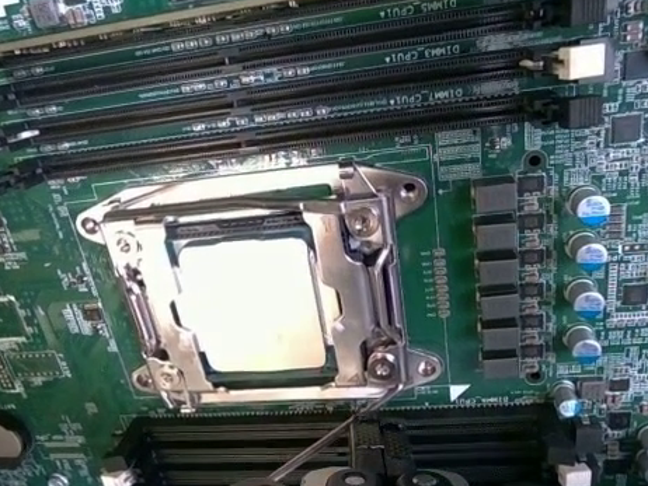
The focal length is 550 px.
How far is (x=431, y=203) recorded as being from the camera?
147mm

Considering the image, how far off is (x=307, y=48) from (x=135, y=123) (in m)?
0.05

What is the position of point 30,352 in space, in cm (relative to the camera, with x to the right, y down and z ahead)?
(-10.1, 3.8, 18.8)

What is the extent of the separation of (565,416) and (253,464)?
0.10 m

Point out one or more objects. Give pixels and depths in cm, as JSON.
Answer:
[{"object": "cpu", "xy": [246, 299], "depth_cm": 15.8}, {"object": "motherboard", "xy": [11, 335], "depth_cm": 18.7}]

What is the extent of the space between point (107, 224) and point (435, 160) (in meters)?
0.09

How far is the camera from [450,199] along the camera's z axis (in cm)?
14.6

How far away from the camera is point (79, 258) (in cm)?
17.0

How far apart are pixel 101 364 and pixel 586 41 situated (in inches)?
6.73

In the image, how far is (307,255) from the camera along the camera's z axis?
151 millimetres

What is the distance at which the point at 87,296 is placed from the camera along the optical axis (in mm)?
176

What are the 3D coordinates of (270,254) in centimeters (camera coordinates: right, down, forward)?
(-1.5, 0.3, 15.2)

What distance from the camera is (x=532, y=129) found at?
136 mm

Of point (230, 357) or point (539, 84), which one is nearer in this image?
point (539, 84)

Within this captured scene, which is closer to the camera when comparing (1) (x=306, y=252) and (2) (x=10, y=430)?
(1) (x=306, y=252)

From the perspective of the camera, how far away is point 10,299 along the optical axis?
181 millimetres

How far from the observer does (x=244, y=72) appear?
0.456 feet

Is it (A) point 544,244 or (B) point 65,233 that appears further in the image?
(B) point 65,233
